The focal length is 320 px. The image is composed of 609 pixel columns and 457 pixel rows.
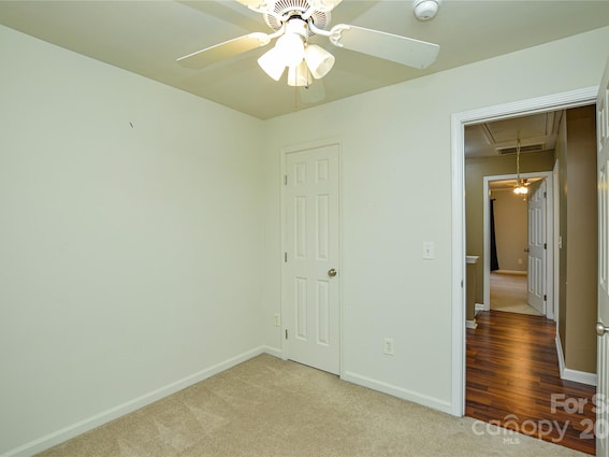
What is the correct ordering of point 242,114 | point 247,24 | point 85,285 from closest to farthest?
point 247,24
point 85,285
point 242,114

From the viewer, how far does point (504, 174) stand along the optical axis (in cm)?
490

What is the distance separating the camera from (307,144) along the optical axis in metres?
3.03

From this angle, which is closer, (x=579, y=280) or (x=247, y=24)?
(x=247, y=24)

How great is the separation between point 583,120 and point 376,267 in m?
2.22

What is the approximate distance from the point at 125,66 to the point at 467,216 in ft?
16.4

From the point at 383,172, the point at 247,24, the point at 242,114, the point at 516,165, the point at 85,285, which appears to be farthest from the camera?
the point at 516,165

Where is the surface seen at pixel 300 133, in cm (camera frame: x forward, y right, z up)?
(311, -4, 92)

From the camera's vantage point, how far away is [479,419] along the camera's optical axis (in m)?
2.14

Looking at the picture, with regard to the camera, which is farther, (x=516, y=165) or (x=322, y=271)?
(x=516, y=165)

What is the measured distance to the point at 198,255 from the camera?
2.82 meters

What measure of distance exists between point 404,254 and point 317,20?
172 cm

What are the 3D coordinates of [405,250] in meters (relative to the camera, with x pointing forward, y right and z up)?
(2.44, 0.79, -0.17)

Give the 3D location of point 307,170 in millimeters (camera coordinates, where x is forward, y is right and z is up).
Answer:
(3056, 37, 558)

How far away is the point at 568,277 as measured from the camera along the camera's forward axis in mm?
2716

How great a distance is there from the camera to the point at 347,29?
122cm

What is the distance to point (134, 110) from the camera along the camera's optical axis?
2405 mm

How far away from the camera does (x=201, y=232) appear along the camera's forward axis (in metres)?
2.85

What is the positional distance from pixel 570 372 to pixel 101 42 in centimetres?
435

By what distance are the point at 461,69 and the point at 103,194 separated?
2.63 metres

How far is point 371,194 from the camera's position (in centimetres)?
262

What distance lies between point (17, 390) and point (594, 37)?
12.7 ft

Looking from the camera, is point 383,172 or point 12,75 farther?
point 383,172
